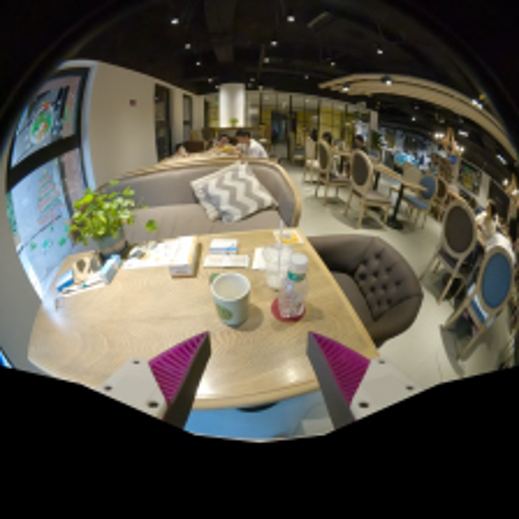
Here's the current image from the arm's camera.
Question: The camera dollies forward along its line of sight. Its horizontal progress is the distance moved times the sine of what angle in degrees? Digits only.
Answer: 51

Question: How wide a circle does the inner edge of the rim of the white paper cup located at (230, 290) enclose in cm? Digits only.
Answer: 7.9

